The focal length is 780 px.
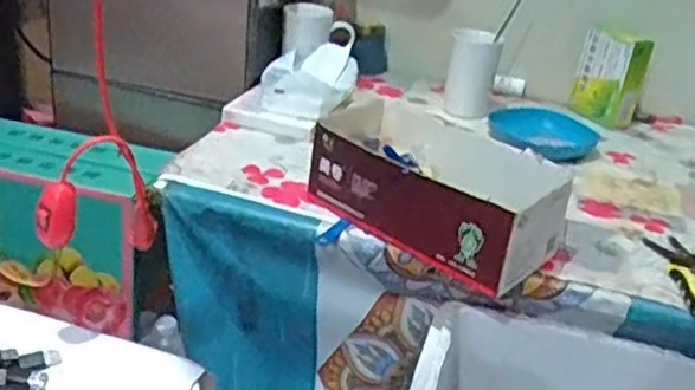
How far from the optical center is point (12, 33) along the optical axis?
115.7 cm

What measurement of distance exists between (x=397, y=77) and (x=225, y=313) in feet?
2.036

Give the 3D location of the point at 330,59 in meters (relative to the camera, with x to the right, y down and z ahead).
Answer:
(-0.023, -0.187, 1.080)

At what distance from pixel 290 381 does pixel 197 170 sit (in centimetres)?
27.6

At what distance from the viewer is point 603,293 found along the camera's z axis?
773 millimetres

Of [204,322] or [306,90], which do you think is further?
[306,90]

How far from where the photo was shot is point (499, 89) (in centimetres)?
129.3

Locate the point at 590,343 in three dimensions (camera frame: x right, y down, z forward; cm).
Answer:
(25.3, 15.5, 82.3)

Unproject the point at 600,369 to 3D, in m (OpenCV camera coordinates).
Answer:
(0.267, 0.184, 0.833)

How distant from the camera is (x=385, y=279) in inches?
33.33

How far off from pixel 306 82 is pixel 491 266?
15.31 inches

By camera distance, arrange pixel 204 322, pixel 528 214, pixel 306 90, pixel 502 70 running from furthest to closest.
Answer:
1. pixel 502 70
2. pixel 306 90
3. pixel 204 322
4. pixel 528 214

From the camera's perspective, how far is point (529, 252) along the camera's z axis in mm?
735

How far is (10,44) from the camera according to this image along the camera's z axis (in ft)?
3.811

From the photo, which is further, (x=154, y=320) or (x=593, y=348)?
(x=154, y=320)

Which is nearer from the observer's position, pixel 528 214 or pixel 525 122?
pixel 528 214

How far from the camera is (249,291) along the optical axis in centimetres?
88.8

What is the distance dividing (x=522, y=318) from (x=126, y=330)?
550 mm

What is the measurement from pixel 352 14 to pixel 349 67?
0.679 feet

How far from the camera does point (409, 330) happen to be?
2.910 ft

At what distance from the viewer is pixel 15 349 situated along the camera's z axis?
610 mm

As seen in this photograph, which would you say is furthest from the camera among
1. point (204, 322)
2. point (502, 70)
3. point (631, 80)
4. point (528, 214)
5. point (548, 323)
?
point (502, 70)

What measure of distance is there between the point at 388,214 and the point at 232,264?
0.197 metres
